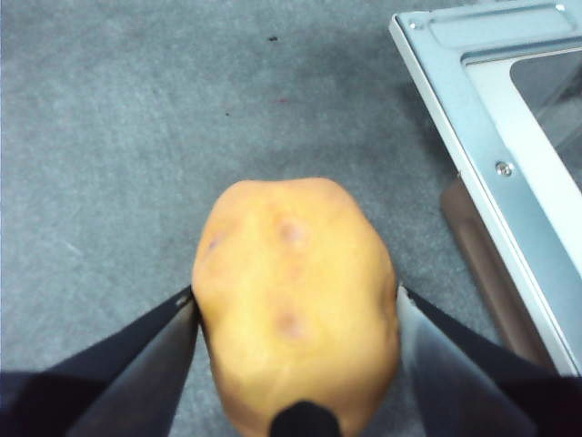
**Distance from camera: which is greater, point (177,375) or point (104,402)?**
point (177,375)

**Depth-wise, which is further back, point (429,174) or point (284,334)?**
point (429,174)

**What depth does the camera see point (350,106) at? Measure in inches.**
8.2 in

**Out of point (337,383) and point (350,80), which one is the farther away?**
point (350,80)

